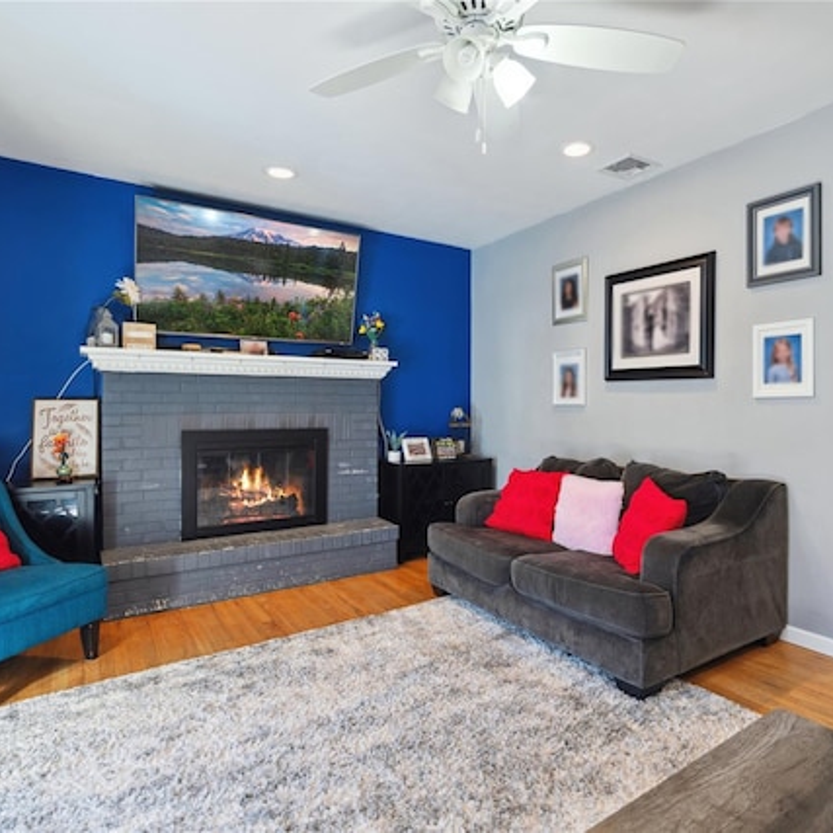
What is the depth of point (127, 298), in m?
3.688
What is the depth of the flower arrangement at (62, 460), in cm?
351.1
